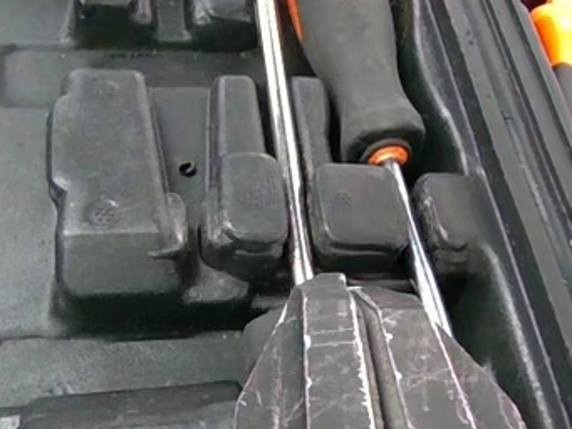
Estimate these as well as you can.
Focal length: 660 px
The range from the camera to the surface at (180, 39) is seventeen centimetres.
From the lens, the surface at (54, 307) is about thirteen centimetres away.
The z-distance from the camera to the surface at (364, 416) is six centimetres.
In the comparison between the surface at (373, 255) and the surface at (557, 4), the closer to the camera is the surface at (373, 255).
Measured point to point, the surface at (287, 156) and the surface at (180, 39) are five centimetres apart.
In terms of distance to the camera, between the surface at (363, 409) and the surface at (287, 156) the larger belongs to the surface at (287, 156).
